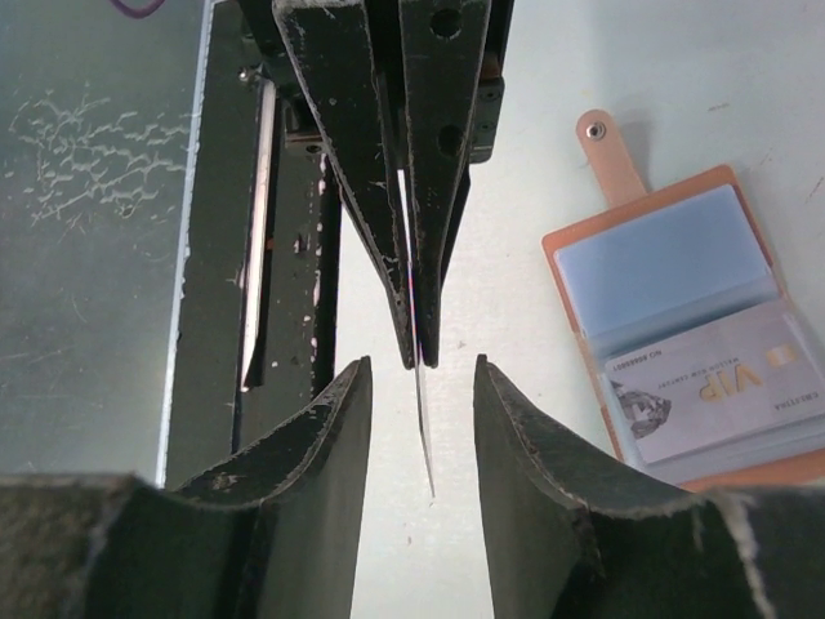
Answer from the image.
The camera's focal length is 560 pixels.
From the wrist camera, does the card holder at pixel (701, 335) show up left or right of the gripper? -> Right.
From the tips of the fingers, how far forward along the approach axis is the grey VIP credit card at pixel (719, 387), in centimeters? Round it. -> 6 centimeters.
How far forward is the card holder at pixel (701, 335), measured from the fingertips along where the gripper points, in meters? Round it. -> 0.08 meters.
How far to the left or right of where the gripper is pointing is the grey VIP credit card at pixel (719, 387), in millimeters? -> 141 millimeters right.
